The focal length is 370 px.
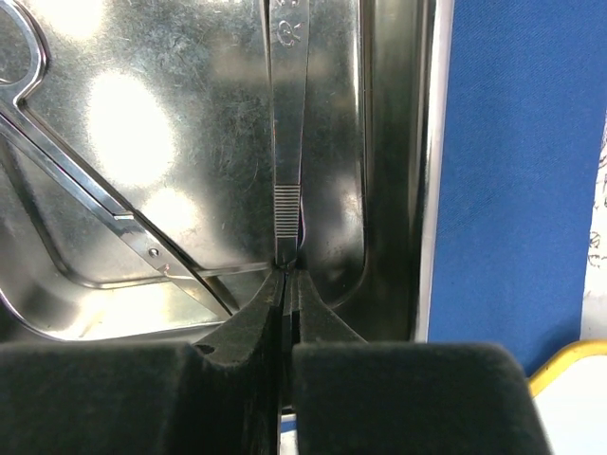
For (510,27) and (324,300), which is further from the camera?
(324,300)

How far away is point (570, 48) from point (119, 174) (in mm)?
153

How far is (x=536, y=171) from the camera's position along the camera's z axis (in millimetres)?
137

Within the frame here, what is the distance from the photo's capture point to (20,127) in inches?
4.53

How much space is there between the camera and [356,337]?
3.22 inches

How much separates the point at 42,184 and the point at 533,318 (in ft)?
0.684

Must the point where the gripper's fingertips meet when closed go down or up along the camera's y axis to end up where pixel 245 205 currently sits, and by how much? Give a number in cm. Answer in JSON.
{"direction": "up", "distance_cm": 2.7}

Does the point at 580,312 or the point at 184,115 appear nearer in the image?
the point at 184,115

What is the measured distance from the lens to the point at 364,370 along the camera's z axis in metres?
0.033

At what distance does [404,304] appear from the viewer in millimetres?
116

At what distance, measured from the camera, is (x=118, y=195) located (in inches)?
5.08

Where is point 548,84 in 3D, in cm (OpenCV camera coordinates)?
(8.1, -4.8, 12.3)

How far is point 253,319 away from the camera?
0.091 metres

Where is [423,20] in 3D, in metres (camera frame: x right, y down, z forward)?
(0.024, -0.042, 0.075)

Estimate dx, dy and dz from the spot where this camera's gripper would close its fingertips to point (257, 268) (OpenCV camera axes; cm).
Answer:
(-1.2, -0.2, 0.0)

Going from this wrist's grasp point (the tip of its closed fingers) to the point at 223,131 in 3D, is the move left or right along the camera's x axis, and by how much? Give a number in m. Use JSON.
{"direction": "left", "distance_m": 0.020}

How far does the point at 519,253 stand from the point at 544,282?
0.075 ft

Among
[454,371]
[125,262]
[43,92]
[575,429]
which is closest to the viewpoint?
[454,371]

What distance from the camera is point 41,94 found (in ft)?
0.365

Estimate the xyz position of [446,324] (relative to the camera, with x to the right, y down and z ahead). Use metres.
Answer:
(0.064, 0.043, 0.169)

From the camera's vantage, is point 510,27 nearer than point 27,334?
Yes

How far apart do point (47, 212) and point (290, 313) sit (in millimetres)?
97

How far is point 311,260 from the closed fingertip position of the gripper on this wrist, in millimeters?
11

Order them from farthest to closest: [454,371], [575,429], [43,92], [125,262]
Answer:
1. [575,429]
2. [125,262]
3. [43,92]
4. [454,371]

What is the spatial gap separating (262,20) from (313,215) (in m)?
0.066

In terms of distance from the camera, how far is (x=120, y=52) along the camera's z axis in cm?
10.8
